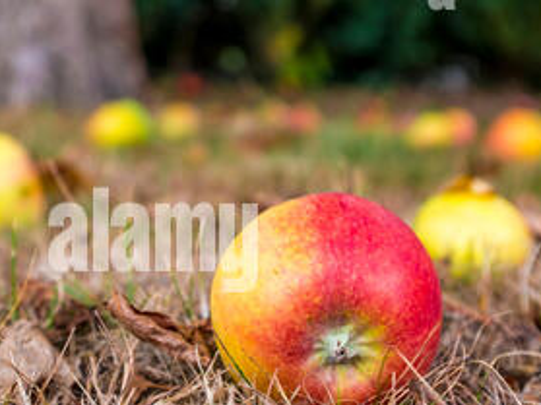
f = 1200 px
From the camera's point of view, how much farther is the point at x=111, y=374 than the point at x=286, y=349?
A. 6.0 cm B. 12.8 cm C. 2.8 cm
A. 6.0 cm
Estimate how far the apple calyx at x=344, y=345 lies from the red and yellow apple at x=326, y=303 in the physical scene. Give it in centimeters.
1.6 cm
Give the depth of the dried brown leaf at x=163, y=332 relative to the camera.
A. 43.6 cm B. 64.9 cm C. 96.6 cm D. 29.3 cm
A. 43.6 cm
